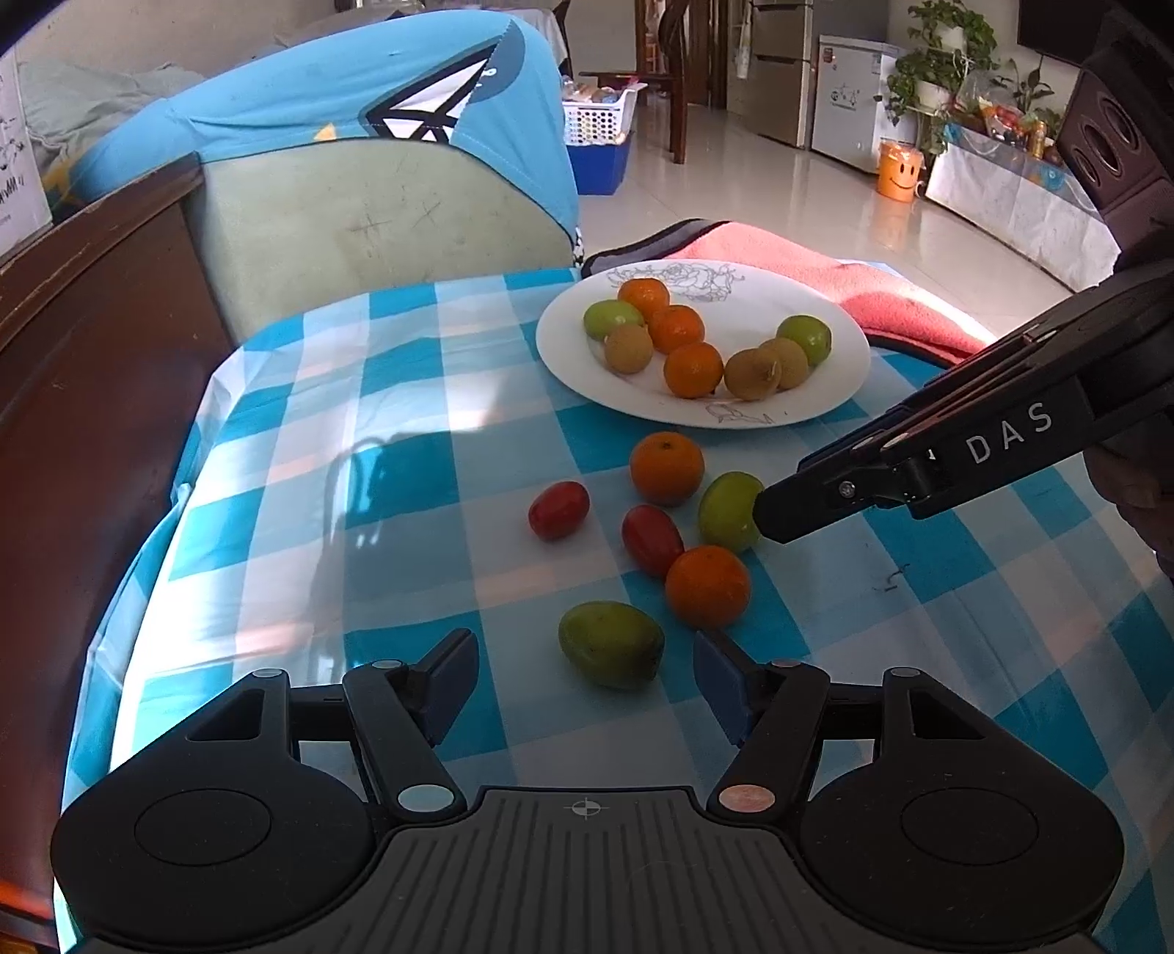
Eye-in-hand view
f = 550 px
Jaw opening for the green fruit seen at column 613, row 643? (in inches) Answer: approximately 1.4 inches
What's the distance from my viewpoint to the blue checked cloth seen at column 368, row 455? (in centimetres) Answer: approximately 27.2 centimetres
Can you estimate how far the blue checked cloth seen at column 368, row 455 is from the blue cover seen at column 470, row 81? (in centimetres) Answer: approximately 28.9 centimetres
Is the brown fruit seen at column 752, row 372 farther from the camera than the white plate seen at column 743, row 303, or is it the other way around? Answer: the white plate
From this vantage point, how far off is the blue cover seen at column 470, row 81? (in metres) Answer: approximately 0.307 metres
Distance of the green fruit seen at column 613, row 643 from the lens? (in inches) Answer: approximately 6.6 inches
